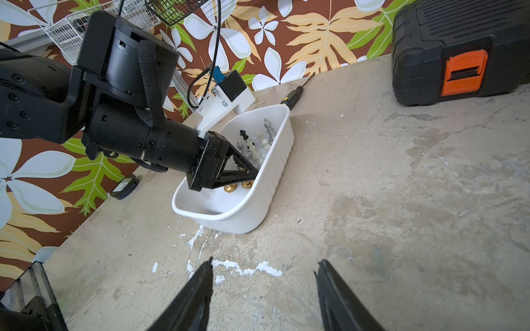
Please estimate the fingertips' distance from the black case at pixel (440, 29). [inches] ~15.5 inches
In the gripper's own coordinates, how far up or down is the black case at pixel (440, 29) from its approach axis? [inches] up 5.2 inches
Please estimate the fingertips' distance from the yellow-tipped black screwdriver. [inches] ~16.9 inches
